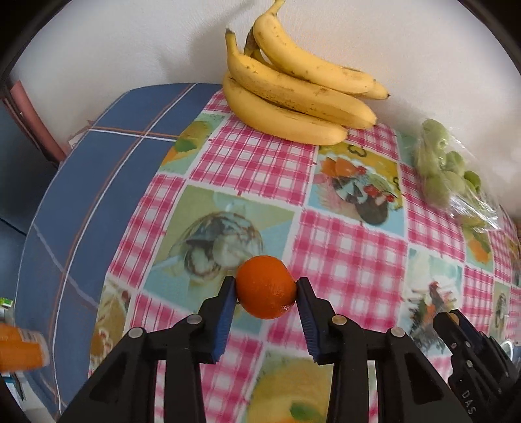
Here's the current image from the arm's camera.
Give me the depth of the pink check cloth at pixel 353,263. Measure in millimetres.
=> 169 millimetres, roughly.
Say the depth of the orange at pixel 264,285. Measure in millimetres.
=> The orange at pixel 264,285 sits about 105 millimetres away.
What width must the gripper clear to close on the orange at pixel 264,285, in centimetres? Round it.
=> Approximately 3 centimetres.
